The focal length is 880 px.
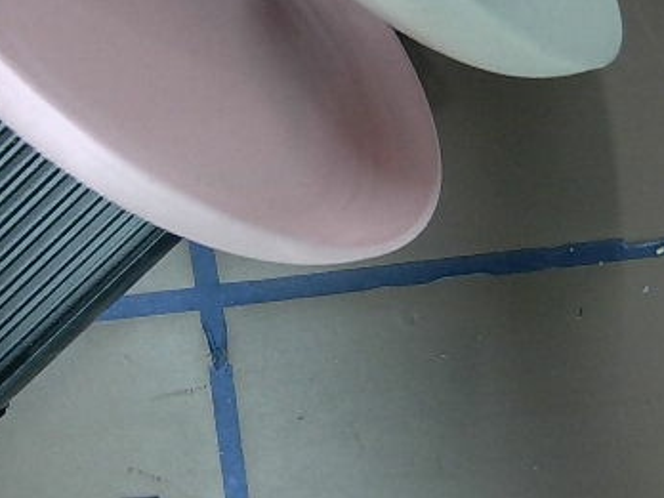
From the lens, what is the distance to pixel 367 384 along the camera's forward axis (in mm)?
385

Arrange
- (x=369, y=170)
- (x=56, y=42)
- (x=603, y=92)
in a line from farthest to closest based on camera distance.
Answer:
(x=603, y=92), (x=369, y=170), (x=56, y=42)

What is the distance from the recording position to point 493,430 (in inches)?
15.38

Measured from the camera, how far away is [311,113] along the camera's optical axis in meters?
0.276

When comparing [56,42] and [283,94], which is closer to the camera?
[56,42]

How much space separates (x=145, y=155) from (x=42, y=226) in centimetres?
16.6

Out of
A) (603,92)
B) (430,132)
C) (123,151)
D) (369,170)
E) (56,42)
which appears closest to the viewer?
(123,151)

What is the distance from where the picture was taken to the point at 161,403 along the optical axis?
0.386 meters

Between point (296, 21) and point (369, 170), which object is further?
point (296, 21)

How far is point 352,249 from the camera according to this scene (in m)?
0.219

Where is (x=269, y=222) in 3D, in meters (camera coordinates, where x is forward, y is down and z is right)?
(0.208, -0.006, -0.015)

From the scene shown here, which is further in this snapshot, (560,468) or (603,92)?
(560,468)

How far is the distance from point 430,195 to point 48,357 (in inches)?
7.12

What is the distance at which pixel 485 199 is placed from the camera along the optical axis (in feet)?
1.202

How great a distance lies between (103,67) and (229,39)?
5.6cm

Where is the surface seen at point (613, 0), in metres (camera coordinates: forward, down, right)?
(0.274, -0.079, 0.090)

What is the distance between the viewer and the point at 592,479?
397 mm

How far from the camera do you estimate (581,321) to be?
0.379m

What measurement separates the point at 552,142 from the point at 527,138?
0.011 meters

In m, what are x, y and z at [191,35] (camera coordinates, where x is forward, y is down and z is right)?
(0.258, -0.063, -0.041)

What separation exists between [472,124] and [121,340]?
0.173 metres

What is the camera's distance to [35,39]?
8.15 inches
